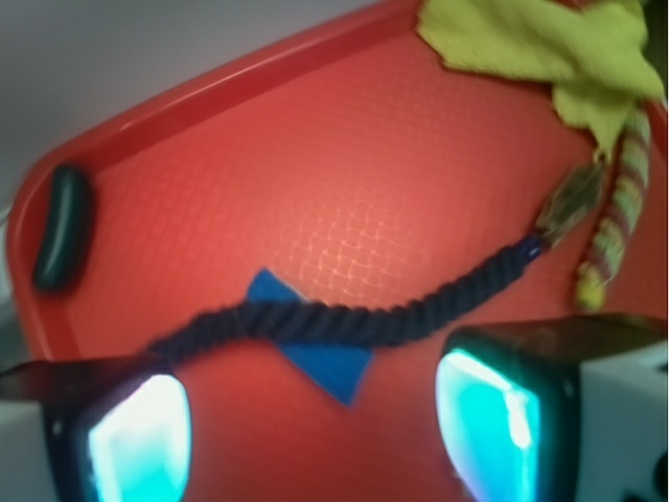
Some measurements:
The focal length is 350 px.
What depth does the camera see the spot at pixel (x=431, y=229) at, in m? 0.190 m.
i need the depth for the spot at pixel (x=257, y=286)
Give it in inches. 6.5 in.
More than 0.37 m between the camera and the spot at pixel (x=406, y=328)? No.
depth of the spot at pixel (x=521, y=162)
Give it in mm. 197 mm.
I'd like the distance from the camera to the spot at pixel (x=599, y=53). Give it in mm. 183 mm.
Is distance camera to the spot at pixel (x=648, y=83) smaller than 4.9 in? No.
